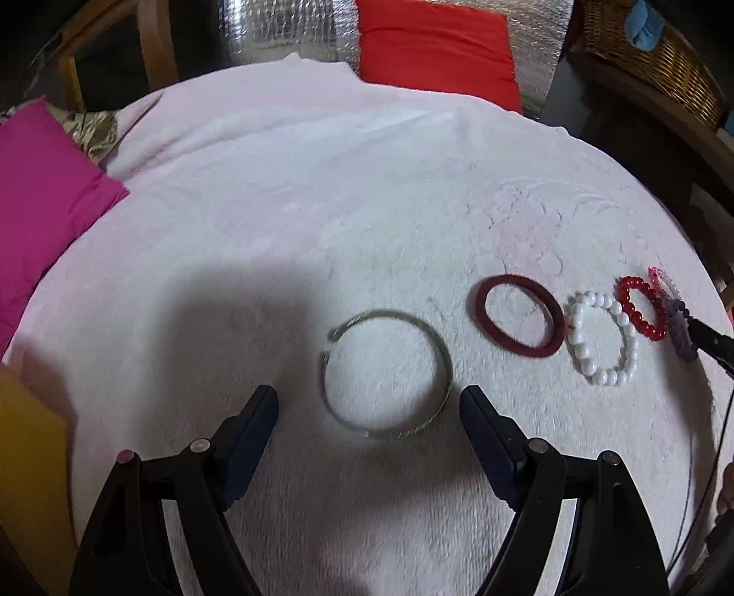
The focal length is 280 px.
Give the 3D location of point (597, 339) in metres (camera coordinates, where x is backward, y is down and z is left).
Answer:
(-0.129, 0.015, -0.141)

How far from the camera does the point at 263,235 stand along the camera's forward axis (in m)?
0.17

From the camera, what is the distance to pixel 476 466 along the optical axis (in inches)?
3.99

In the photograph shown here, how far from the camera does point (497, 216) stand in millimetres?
180

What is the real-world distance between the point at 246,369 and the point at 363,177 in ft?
0.54

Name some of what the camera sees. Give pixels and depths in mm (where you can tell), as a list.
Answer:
- wicker basket (661, 55)
- red cushion (436, 51)
- dark red ring bangle (517, 321)
- orange board (28, 459)
- white bead bracelet (602, 337)
- white towel-covered table (321, 220): 174 mm

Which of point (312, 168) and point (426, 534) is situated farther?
point (312, 168)

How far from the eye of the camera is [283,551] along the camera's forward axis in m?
0.08

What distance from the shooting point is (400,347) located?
0.429 ft

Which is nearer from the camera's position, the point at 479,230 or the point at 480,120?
the point at 479,230

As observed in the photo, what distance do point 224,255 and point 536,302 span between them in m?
0.19

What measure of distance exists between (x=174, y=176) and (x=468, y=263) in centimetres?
31.6

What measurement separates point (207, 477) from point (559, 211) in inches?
11.29

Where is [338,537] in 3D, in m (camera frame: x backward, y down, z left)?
(-0.086, 0.088, 0.011)

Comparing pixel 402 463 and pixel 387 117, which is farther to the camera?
pixel 387 117

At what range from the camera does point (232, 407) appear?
0.366 ft

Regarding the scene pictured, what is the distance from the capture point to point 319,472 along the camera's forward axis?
0.10 meters

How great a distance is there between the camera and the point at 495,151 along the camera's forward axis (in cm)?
25.1
